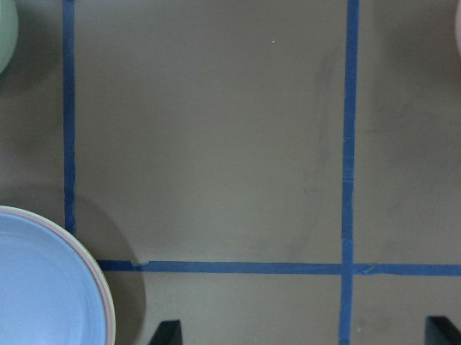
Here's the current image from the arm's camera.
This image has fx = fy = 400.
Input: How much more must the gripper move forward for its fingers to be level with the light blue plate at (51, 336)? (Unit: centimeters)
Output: 17.4 centimeters
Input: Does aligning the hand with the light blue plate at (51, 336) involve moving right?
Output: No
